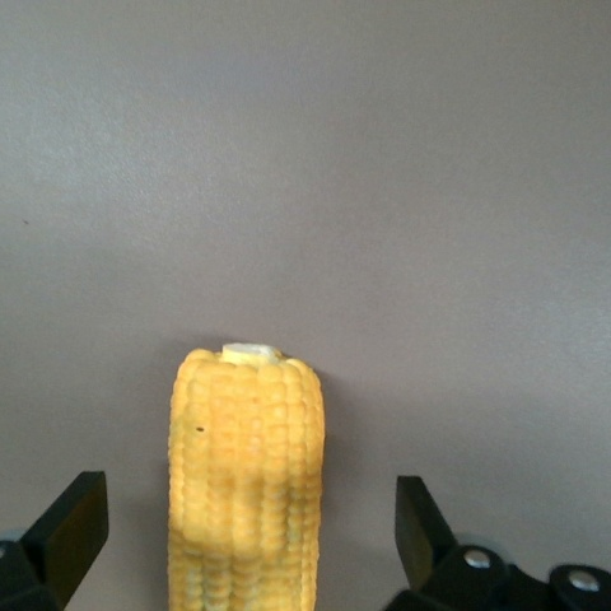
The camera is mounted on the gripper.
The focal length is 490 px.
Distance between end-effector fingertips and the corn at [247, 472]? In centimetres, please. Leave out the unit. 2.7
